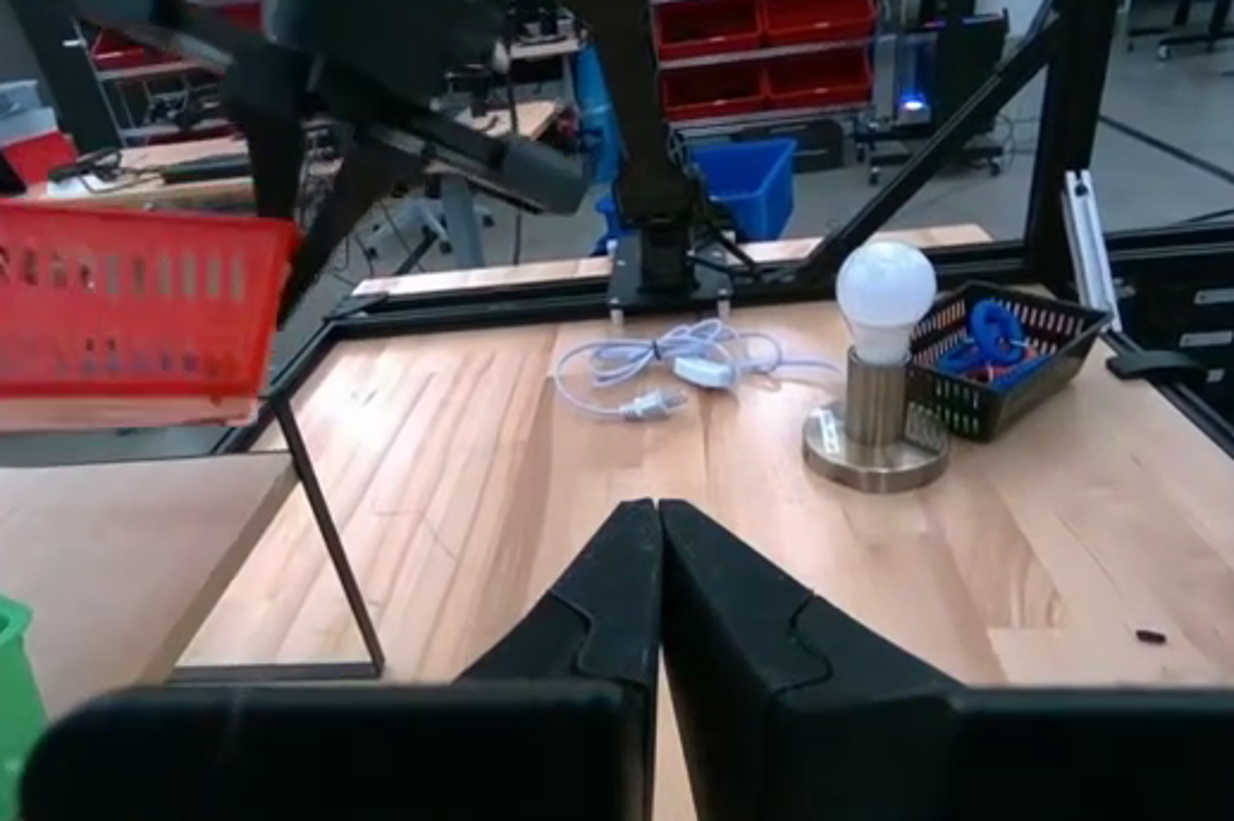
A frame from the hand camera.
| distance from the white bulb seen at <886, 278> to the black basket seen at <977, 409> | 13.0 centimeters |
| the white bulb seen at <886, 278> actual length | 7.7 centimeters |
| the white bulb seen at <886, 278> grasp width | 5.4 centimeters |
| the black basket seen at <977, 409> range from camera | 52.8 centimeters |
